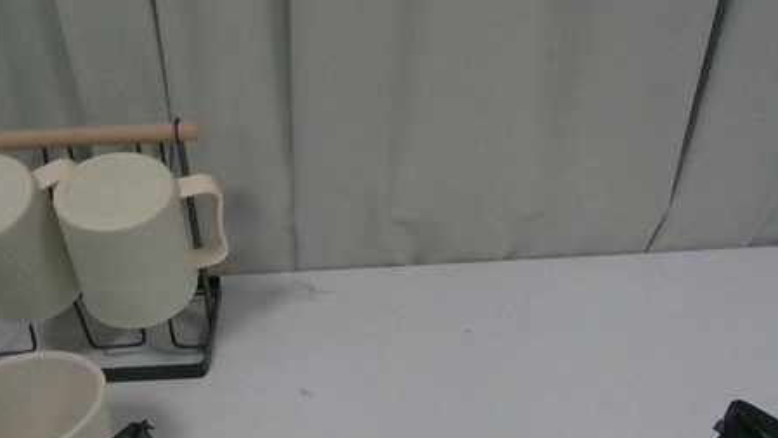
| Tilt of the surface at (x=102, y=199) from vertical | 67 deg |
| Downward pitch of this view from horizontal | 26 deg |
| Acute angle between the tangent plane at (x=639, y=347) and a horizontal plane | 0 deg |
